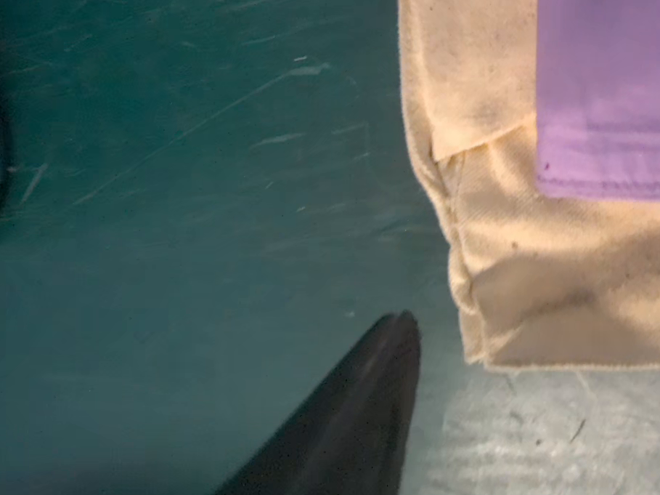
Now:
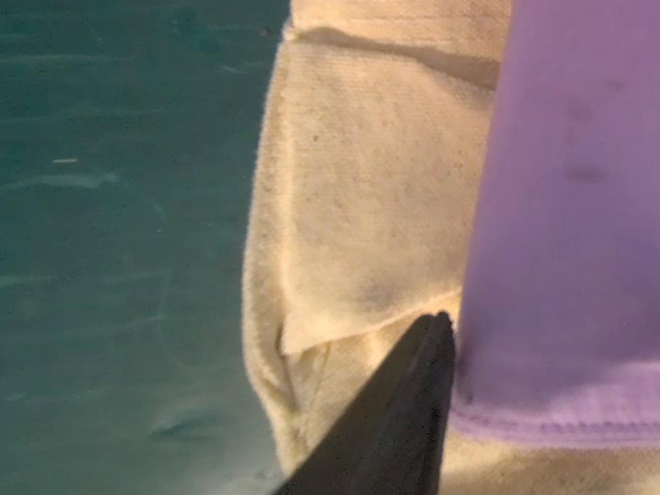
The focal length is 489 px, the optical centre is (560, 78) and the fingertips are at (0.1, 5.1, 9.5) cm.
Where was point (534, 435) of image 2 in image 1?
[597, 190]
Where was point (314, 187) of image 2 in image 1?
[434, 42]
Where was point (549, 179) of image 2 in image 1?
out of view
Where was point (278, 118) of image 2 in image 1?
[407, 0]
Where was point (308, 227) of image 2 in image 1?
[435, 70]
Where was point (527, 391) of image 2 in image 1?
[589, 158]
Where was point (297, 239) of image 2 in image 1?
[430, 79]
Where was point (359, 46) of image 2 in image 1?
out of view
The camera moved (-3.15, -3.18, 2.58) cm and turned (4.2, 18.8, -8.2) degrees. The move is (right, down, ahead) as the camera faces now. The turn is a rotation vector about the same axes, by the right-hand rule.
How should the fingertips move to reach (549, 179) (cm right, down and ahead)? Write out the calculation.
Same point in image 1: out of view, so can't triangulate
Depth by eye ~ 11.3 cm
Right of the camera = (x - centre x) * depth / focal length = (549 - 560) * 11.3 / 489 = -0.3 cm
Down from the camera = (y - centre y) * depth / focal length = (179 - 78) * 11.3 / 489 = 2.3 cm
Offset = (right, down, depth) - fingertips = (-0.3, 2.3, 11.3) - (0.1, 5.1, 9.5) = (-0.4, -2.8, 1.8) cm
Between the fingers? no
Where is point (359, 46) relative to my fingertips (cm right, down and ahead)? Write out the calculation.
Same point in image 1: out of view, so can't triangulate
Depth by eye ~ 11.4 cm
Right of the camera = (x - centre x) * depth / focal length = (359 - 560) * 11.4 / 489 = -4.7 cm
Down from the camera = (y - centre y) * depth / focal length = (46 - 78) * 11.4 / 489 = -0.7 cm
Offset = (right, down, depth) - fingertips = (-4.7, -0.7, 11.4) - (0.1, 5.1, 9.5) = (-4.8, -5.8, 1.9) cm
Between the fingers? no
